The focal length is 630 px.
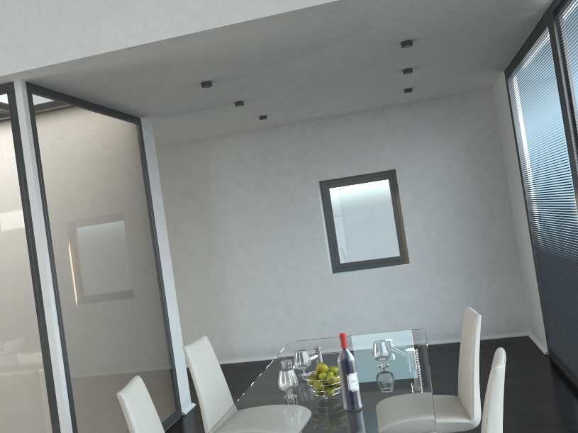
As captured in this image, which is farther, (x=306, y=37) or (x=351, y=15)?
(x=306, y=37)

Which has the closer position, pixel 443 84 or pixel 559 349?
pixel 559 349

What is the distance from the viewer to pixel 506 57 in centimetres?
546

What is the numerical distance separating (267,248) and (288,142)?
1.28 meters

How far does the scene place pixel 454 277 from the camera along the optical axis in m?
7.04

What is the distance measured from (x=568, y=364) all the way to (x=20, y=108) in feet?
14.9

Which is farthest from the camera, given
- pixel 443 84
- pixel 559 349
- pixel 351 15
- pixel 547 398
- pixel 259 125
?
pixel 259 125

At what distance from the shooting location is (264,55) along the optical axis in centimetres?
419

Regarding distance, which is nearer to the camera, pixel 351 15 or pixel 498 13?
pixel 351 15

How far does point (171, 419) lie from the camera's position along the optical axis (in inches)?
212

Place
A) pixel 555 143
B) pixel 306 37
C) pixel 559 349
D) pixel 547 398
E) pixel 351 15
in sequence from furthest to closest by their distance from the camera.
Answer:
pixel 559 349, pixel 547 398, pixel 555 143, pixel 306 37, pixel 351 15

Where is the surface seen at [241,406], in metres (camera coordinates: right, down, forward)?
(-0.23, 0.91, 3.00)

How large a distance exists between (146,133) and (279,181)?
209 cm

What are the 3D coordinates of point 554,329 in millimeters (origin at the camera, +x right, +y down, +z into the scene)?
(2280, 967, 5521)

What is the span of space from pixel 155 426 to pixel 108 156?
2.67 meters

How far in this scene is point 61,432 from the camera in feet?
12.7

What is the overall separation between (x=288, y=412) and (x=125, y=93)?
2.85 meters

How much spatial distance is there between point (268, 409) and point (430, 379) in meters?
0.79

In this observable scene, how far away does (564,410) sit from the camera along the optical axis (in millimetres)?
4485

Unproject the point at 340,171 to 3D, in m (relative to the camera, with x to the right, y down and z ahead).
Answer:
(0.58, -0.52, 7.25)

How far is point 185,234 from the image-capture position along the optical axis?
763 cm

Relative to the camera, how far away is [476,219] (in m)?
6.98

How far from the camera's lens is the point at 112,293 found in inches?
184
